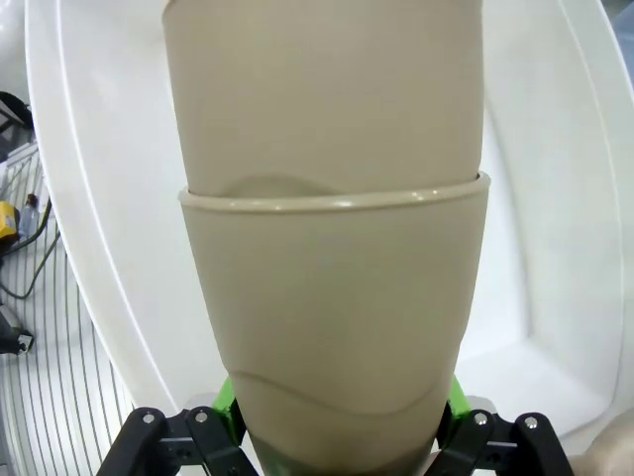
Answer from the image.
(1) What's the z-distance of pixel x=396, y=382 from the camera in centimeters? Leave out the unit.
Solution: 7.2
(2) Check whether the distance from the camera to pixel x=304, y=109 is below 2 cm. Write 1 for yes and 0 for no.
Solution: 0
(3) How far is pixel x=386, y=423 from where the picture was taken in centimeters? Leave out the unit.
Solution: 7.8
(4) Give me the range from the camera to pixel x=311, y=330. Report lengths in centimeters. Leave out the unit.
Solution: 6.5
